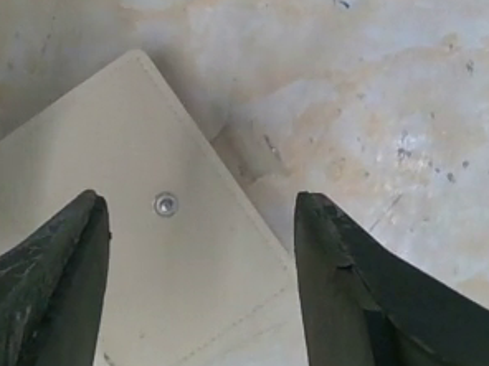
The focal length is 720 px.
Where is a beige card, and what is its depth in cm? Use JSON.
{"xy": [113, 142], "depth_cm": 26.3}
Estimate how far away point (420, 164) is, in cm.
27.4
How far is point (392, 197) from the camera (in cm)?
27.5
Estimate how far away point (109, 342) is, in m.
0.262
